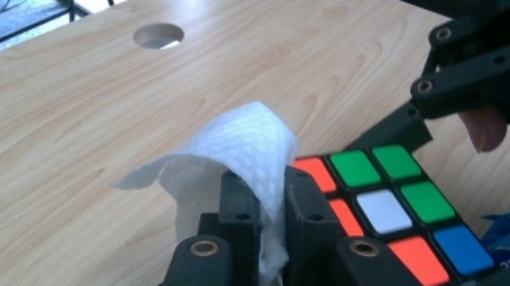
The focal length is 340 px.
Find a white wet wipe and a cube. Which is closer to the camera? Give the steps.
White wet wipe: pixel (237, 152), depth ≈ 9.1 cm
Cube: pixel (386, 210), depth ≈ 11.2 cm
Depths: 9.1 < 11.2
Closer: white wet wipe
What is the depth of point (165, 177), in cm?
11.0
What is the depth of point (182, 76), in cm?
29.7
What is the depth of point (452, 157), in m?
0.246
